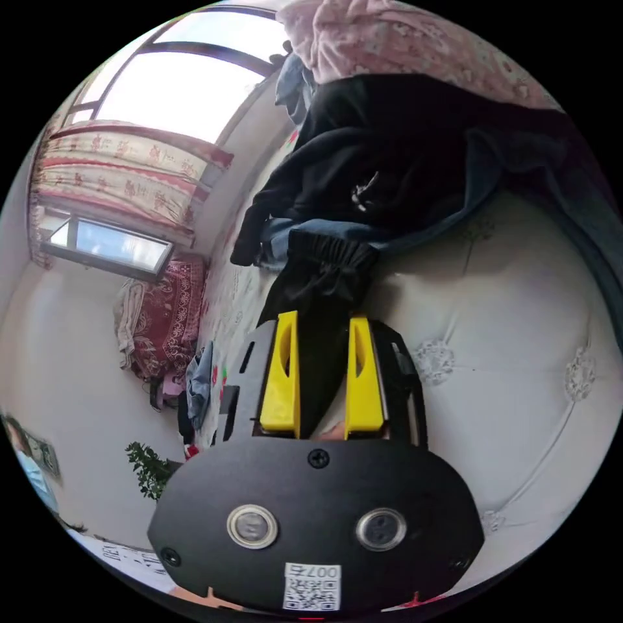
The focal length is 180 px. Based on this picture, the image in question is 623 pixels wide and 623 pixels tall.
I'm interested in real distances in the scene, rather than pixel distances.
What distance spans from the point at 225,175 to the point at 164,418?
1948 millimetres

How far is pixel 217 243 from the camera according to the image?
1387mm

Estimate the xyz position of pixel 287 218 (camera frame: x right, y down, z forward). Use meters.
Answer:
(-0.038, -0.165, 0.277)

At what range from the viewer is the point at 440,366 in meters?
0.109

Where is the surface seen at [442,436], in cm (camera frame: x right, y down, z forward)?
(9.3, 8.3, 9.1)

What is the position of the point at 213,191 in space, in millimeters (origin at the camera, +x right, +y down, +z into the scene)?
(-735, -964, 1085)

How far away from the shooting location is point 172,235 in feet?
3.830

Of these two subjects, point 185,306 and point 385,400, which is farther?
point 185,306

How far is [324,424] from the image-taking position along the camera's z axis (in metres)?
0.176

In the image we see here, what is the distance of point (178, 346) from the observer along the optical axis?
1.047 m

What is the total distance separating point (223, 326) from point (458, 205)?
0.664m

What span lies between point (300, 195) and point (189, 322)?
132.3cm

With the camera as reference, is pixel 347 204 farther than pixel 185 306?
No

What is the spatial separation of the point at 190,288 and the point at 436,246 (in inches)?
64.16

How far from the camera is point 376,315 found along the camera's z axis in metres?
0.163

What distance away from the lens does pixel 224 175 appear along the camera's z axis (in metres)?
1.017

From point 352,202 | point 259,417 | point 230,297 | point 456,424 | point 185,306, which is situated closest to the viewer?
point 259,417

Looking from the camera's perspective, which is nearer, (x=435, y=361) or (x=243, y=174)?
(x=435, y=361)

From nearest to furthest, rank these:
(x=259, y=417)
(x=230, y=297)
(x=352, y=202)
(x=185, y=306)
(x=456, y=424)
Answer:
(x=259, y=417) → (x=456, y=424) → (x=352, y=202) → (x=230, y=297) → (x=185, y=306)

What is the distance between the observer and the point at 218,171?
3.180 feet

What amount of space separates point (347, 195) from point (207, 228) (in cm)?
162.9

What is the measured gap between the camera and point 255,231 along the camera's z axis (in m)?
0.340

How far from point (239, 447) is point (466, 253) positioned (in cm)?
18.1
